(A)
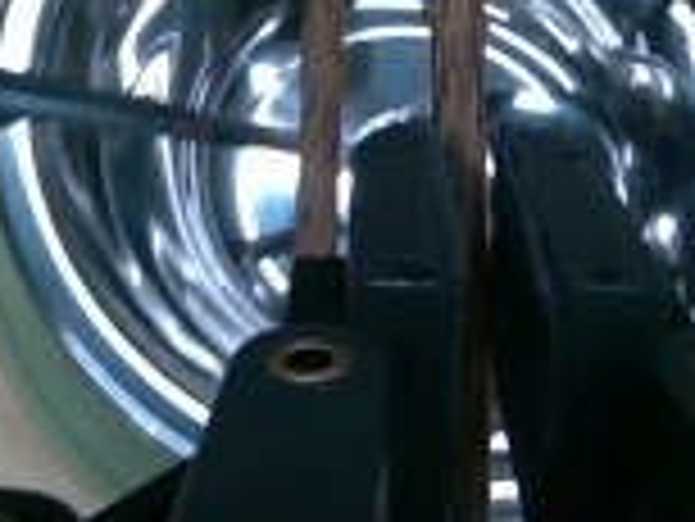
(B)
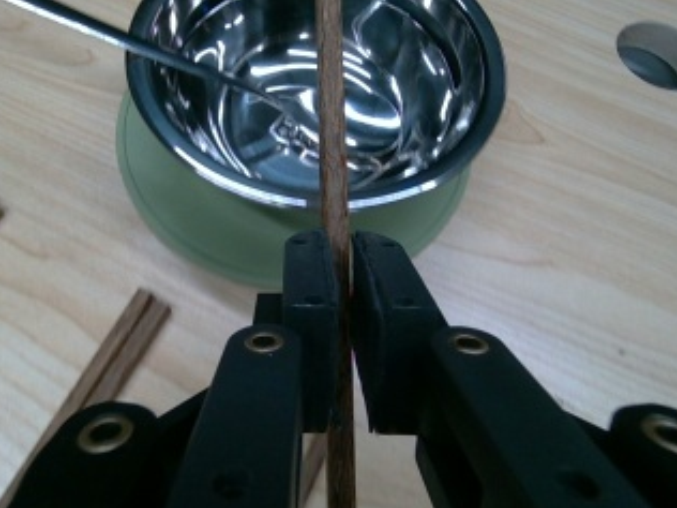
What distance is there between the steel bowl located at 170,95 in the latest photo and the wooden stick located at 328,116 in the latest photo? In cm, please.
7.6 centimetres
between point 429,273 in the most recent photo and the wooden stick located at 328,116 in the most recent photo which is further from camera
point 429,273 in the most recent photo
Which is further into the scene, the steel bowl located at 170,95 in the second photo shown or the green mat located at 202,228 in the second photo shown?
the green mat
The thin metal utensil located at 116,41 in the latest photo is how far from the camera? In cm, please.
15.2 centimetres
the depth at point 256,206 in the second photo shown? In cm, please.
19.2 centimetres
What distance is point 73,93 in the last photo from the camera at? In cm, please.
20.9 centimetres
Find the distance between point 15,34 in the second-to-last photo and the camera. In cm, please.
15.2 centimetres
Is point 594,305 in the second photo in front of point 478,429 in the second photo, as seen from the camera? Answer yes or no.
no
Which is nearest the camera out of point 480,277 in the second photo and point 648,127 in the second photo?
point 480,277 in the second photo
